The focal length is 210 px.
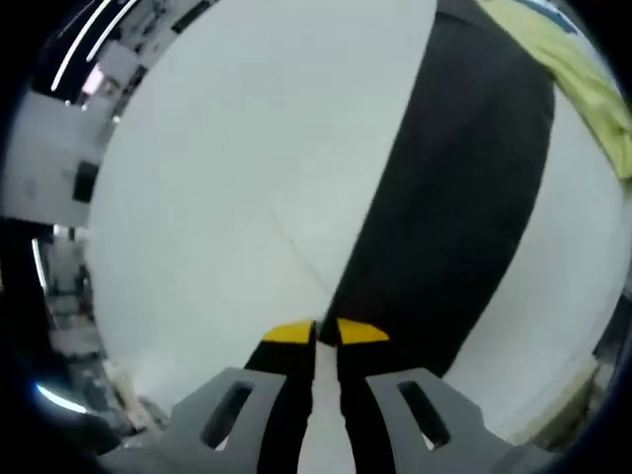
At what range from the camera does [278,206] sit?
0.470 ft

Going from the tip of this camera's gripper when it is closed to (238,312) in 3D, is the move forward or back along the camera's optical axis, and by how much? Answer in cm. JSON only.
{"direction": "forward", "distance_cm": 2.7}

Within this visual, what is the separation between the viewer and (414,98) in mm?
115

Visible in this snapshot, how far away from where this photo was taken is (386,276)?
11.7cm

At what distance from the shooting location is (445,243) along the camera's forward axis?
4.26 inches

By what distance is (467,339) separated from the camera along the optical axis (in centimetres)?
9.7

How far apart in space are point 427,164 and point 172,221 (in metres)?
0.243

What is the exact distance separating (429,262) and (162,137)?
35.6cm

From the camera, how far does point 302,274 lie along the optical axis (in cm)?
13.5

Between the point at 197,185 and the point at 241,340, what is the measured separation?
0.491ft

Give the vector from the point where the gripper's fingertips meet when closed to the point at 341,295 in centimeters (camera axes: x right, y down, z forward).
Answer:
(1.4, -1.1, 0.1)

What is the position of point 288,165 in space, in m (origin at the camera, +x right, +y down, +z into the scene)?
(-0.024, -0.047, 0.143)

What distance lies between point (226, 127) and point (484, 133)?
0.215 metres

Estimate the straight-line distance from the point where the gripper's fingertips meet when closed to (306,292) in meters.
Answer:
0.016

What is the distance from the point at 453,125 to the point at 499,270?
0.312ft

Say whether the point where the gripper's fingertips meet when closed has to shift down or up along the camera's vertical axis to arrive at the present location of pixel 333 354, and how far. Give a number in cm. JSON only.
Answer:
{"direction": "down", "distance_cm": 3.1}

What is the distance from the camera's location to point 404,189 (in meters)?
0.116

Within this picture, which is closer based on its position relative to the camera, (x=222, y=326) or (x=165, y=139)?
(x=222, y=326)

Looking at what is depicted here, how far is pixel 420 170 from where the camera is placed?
113 millimetres

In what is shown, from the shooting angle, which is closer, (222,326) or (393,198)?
(393,198)

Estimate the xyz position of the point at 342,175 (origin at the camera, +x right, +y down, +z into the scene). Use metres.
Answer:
(0.012, -0.036, 0.130)

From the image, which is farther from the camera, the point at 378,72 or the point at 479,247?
the point at 378,72

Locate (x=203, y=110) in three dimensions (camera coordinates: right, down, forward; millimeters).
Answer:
(-140, -144, 187)

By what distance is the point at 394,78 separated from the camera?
0.397ft

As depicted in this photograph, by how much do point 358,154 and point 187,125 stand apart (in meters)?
0.220

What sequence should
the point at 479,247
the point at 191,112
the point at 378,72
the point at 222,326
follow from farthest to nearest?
the point at 191,112, the point at 222,326, the point at 378,72, the point at 479,247

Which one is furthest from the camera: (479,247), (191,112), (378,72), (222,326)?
(191,112)
